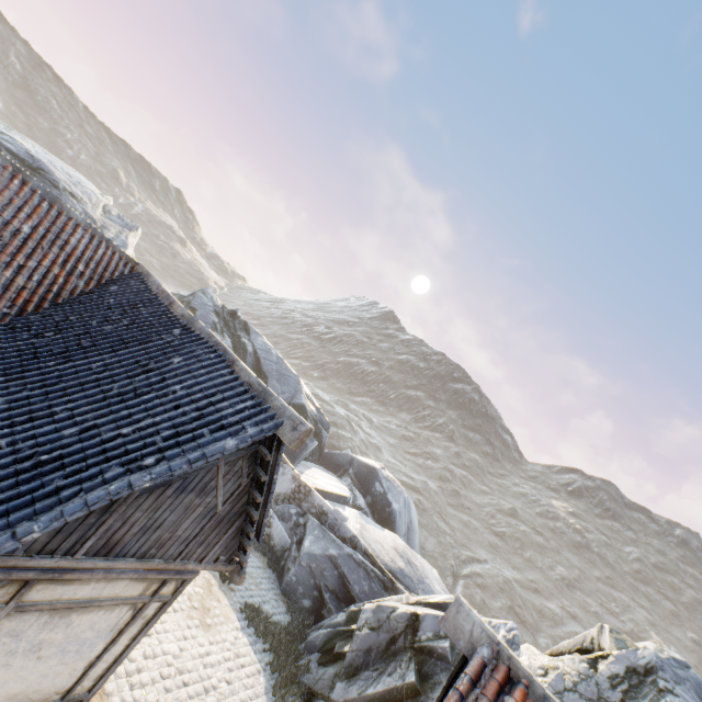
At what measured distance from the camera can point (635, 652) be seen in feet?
27.8

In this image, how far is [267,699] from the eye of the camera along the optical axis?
8883mm

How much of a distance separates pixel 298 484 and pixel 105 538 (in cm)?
1380

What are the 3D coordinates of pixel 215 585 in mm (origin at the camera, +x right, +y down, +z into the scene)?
(-4275, 7391, 11078)

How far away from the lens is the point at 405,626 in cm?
1044

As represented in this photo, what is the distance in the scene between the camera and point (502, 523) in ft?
190

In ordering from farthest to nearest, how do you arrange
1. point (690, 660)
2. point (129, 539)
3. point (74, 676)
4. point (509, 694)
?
point (690, 660) → point (74, 676) → point (129, 539) → point (509, 694)

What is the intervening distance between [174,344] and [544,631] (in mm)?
48882

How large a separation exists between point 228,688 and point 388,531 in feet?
48.0

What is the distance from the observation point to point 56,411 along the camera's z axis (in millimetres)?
4738

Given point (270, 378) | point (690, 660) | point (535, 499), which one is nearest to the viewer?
point (270, 378)

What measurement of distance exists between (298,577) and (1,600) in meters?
11.8

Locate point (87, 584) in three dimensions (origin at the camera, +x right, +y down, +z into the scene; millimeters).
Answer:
(-3450, 3048, 4590)

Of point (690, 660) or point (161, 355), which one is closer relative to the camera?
point (161, 355)

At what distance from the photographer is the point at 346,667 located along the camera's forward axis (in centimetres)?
993

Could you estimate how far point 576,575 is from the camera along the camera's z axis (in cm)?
5519

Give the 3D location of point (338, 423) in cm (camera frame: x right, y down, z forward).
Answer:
(-172, 996, 4791)

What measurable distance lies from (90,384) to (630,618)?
247ft

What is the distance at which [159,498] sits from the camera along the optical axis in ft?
15.7

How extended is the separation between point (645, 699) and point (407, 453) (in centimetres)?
5888

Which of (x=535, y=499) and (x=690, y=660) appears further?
(x=535, y=499)

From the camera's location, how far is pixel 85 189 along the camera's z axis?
22250 mm

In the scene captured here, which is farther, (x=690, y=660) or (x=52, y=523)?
(x=690, y=660)
